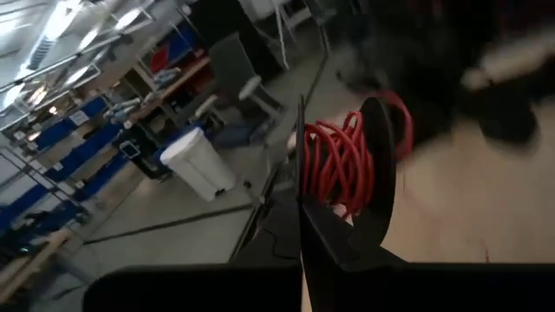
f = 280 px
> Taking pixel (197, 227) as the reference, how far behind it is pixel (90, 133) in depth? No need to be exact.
About 2.1 m
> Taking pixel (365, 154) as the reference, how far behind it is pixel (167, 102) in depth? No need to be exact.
About 3.3 m
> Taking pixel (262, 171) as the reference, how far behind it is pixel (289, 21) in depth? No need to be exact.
About 2.2 m
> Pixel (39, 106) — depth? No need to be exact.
About 4.3 m
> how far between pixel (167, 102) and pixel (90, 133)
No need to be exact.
About 2.1 m
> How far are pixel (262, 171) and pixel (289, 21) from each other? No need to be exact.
About 3.3 m
